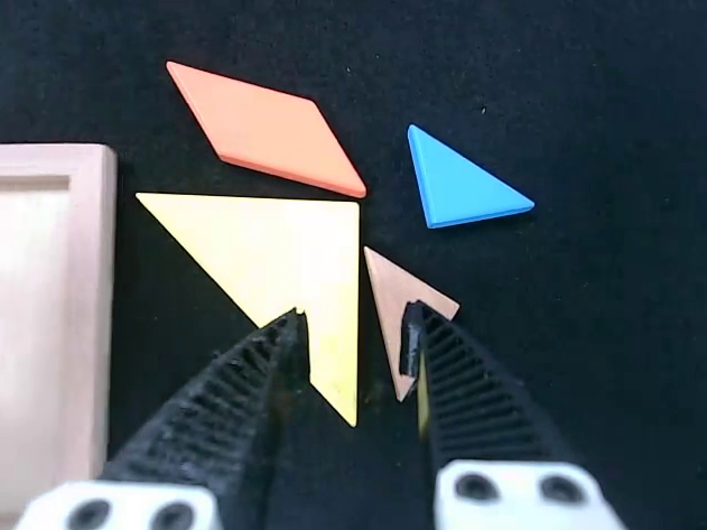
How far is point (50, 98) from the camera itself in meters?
0.17

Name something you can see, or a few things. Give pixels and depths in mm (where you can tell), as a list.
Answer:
- orange parallelogram (264, 129): 164 mm
- light blue triangle (463, 185): 163 mm
- small tan triangle (400, 305)

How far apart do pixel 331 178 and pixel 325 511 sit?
103 millimetres

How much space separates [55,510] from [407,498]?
110mm

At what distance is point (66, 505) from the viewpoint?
0.239 ft

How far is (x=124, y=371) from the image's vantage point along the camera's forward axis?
15.7 centimetres

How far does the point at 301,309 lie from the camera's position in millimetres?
157

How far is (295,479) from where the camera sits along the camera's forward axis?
156 mm

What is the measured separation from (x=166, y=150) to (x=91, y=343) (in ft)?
0.21

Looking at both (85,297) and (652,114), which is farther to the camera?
(652,114)

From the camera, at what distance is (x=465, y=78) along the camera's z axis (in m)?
0.18

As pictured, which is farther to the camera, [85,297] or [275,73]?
[275,73]

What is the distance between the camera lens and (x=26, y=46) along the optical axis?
0.17 meters

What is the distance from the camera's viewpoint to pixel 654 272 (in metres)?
0.17

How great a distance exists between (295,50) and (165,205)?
2.73 inches

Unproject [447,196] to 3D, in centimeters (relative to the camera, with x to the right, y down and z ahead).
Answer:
(3.0, -2.2, 16.2)

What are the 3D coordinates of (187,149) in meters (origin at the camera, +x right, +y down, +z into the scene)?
(-0.055, -0.038, 0.168)
